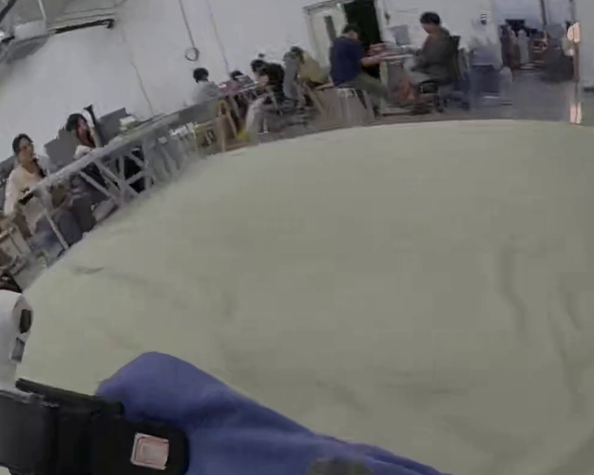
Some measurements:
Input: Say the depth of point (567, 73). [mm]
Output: 4881 millimeters
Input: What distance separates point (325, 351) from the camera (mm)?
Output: 335 millimeters
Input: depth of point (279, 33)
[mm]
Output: 6315 millimeters
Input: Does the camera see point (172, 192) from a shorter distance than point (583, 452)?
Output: No
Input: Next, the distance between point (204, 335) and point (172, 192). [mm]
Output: 866 millimeters
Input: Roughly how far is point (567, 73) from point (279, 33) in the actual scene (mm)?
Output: 5692 millimeters
